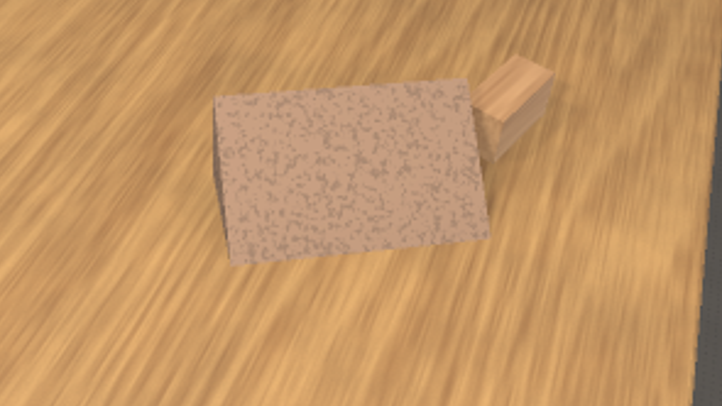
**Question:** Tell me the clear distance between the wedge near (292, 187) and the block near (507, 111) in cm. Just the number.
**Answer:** 0.6

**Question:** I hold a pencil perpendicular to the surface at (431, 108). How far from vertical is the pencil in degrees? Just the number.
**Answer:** 38

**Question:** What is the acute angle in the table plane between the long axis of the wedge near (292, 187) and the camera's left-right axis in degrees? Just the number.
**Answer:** 14

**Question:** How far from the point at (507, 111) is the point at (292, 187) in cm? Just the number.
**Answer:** 11.4

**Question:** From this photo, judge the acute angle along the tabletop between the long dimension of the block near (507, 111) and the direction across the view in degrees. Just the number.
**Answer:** 54

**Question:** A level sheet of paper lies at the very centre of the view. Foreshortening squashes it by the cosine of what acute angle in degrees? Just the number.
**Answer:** 46

